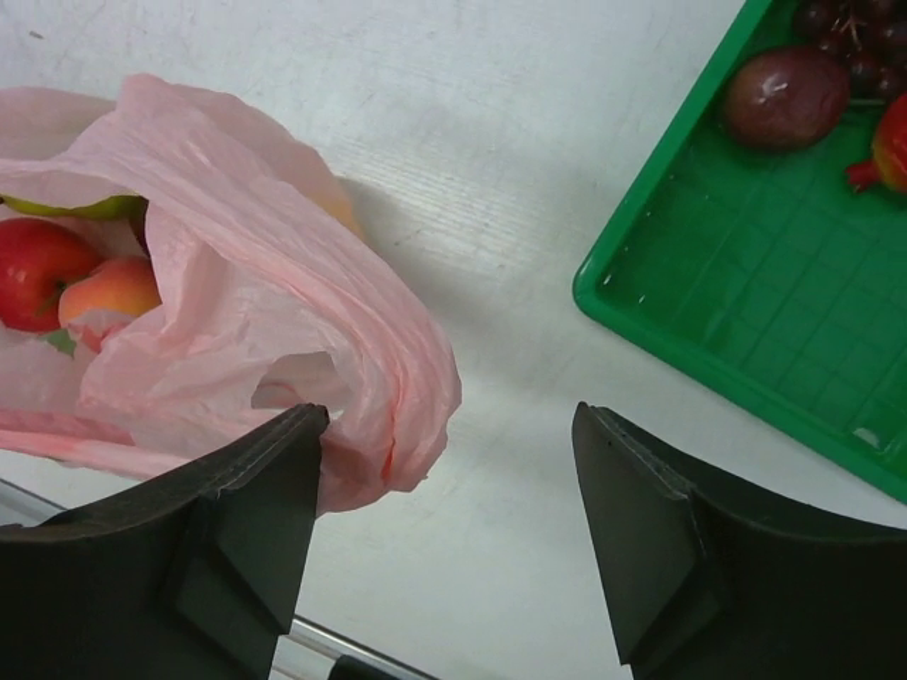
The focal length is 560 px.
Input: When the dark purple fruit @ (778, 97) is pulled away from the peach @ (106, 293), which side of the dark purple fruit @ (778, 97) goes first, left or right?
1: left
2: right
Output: 2
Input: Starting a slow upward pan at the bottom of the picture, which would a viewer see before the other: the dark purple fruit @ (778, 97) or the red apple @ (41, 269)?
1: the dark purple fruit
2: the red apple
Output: 2
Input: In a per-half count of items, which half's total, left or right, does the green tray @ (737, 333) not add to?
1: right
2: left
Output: 2
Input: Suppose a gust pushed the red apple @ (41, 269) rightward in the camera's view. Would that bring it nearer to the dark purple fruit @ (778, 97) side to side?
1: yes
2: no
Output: 1
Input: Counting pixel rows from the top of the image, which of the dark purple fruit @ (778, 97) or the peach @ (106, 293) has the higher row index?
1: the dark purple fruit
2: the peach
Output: 2
